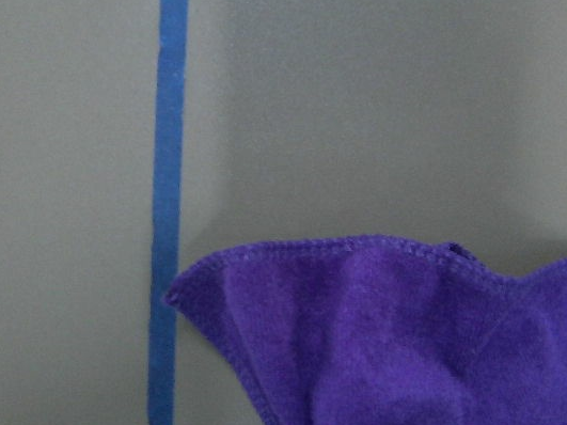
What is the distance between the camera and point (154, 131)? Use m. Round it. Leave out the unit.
0.18

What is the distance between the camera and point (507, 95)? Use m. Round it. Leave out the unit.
0.18

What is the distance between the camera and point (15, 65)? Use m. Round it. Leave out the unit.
0.18

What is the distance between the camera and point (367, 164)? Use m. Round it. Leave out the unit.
0.18

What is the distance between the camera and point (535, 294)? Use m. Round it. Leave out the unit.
0.17

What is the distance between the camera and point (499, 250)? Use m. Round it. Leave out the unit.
0.18

